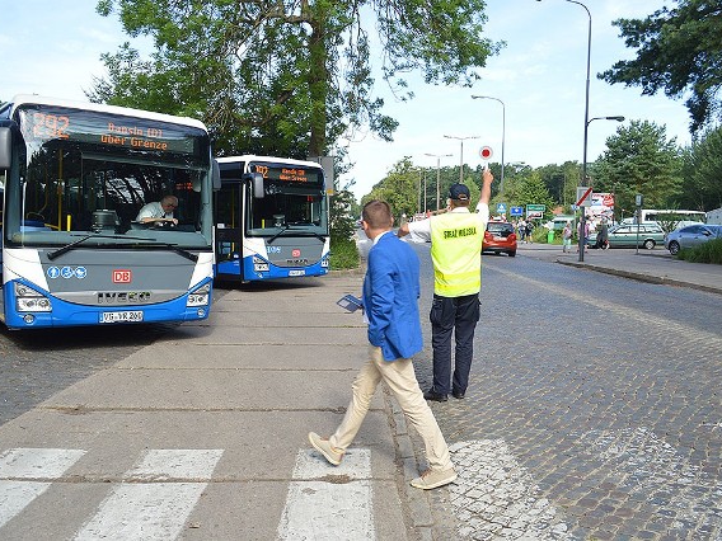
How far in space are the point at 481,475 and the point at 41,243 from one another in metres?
6.26

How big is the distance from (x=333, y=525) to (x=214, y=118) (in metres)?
21.3

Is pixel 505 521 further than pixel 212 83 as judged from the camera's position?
No

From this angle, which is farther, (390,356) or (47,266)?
(47,266)

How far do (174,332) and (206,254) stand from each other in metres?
1.87

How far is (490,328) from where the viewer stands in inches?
462

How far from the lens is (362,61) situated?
24813 millimetres

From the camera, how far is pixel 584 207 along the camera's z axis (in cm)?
3177

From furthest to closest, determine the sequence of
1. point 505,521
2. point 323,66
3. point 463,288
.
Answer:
point 323,66 → point 463,288 → point 505,521

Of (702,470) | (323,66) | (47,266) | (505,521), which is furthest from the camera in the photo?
(323,66)

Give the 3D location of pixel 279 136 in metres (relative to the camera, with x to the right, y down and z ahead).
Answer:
(-2.67, -4.37, 25.57)

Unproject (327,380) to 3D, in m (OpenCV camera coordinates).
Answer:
(-0.35, 1.13, 8.05)

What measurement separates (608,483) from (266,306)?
1112cm

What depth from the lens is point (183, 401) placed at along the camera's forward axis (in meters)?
7.08

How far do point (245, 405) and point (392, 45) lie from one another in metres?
19.3

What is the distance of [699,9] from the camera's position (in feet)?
76.9

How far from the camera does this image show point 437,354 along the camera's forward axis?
22.4 feet

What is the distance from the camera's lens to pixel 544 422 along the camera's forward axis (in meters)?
6.22

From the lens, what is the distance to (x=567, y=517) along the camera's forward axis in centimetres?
423

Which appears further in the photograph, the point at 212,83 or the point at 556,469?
the point at 212,83

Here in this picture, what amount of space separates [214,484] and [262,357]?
4652 mm

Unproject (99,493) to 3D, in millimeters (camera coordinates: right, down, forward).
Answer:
(-1563, 1335, 4707)

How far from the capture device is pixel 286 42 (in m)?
23.3
